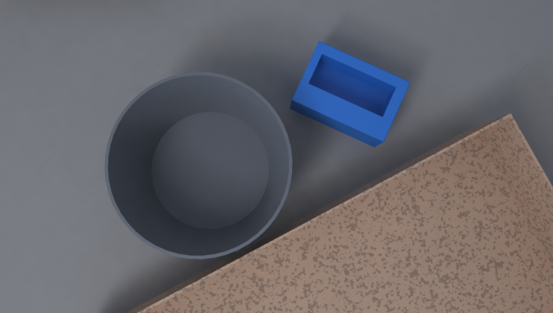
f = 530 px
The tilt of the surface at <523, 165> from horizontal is 90°.
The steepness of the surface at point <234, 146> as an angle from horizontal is 0°.
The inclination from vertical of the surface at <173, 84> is 8°.
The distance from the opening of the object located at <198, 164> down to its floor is 61 mm.
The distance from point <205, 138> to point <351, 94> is 110 mm.
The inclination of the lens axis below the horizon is 85°.
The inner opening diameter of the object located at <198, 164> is 111 mm.
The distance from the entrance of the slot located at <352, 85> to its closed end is 22 mm.
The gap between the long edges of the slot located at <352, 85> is 23 mm.
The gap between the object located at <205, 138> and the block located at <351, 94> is 21 mm.
